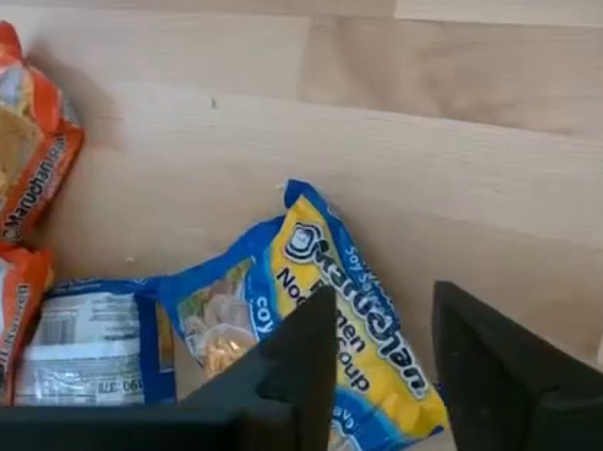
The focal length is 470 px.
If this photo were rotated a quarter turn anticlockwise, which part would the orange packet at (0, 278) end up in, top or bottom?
Bottom
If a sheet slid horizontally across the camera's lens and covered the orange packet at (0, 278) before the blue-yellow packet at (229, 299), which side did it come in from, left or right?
Left
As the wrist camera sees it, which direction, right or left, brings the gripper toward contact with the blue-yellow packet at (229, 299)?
Left
